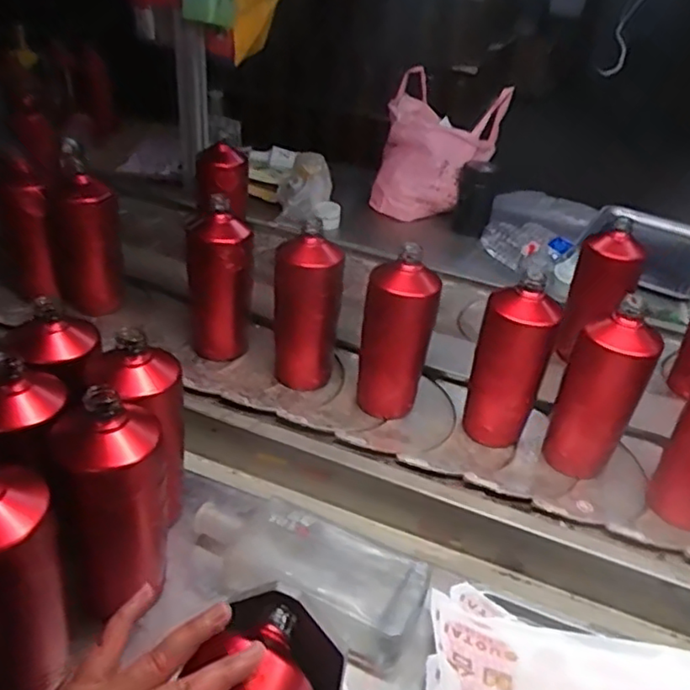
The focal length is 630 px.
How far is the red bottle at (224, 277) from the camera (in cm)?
82.6
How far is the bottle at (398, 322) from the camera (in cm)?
75.5
